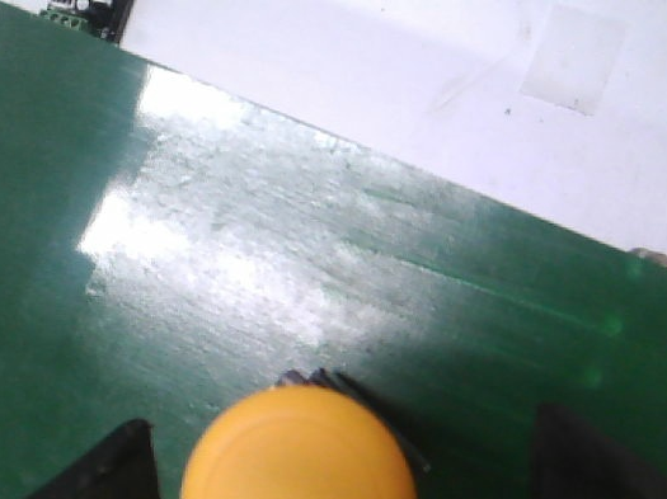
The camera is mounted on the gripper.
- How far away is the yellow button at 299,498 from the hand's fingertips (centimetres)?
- 2.0 cm
